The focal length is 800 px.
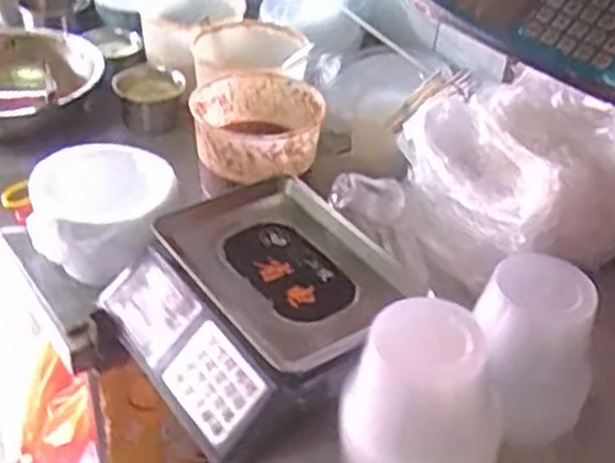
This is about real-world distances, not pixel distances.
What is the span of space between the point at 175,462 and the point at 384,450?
653 mm

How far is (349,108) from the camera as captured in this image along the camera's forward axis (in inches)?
54.00

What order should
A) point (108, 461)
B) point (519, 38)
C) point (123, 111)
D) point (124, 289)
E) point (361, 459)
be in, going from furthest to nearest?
1. point (123, 111)
2. point (108, 461)
3. point (124, 289)
4. point (519, 38)
5. point (361, 459)

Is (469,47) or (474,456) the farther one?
(469,47)

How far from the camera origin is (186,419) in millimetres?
935

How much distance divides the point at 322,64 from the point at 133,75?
1.154ft

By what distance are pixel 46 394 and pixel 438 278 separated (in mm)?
655

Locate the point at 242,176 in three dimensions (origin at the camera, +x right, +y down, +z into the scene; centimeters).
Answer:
(-9.4, -8.0, 115.7)

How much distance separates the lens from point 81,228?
40.02 inches

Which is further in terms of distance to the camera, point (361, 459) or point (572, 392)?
point (572, 392)

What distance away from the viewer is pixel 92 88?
137.5 cm

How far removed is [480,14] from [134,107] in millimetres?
695

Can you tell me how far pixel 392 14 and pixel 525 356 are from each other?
3.268ft

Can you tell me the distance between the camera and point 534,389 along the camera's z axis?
3.049 ft

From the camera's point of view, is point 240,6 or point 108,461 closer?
point 108,461

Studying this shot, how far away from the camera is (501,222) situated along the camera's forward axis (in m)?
1.079

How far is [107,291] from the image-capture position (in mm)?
1035

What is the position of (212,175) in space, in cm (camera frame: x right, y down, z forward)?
(-15.0, -8.8, 124.1)

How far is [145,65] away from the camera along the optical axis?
1.466 meters

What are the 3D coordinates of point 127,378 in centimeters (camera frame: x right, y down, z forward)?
(-25.9, 21.0, 113.8)

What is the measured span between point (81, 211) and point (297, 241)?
0.929 ft

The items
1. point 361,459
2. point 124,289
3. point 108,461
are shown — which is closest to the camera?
point 361,459

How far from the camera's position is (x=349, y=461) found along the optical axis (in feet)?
2.668
